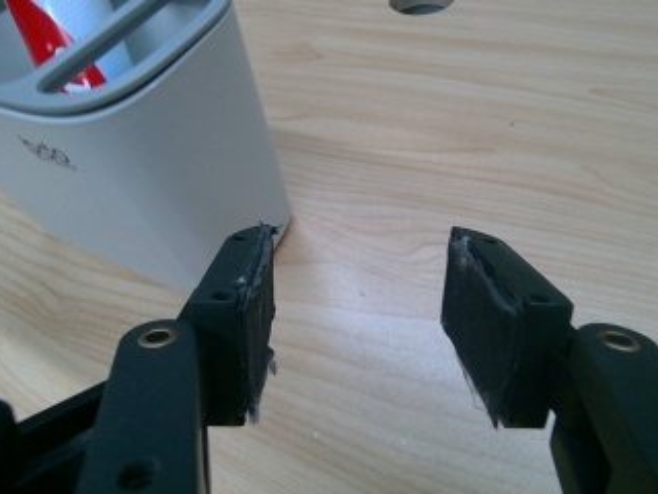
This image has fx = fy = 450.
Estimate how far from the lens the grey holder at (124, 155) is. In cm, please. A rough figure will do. Roughly 13 centimeters.
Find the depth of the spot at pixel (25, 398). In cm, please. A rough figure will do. I'd say 20 centimeters.
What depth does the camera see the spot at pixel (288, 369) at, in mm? The depth is 185 millimeters.
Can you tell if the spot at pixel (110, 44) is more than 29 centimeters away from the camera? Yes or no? No.
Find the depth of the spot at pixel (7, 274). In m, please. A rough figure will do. 0.24 meters, roughly.
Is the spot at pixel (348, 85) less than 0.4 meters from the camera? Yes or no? Yes.
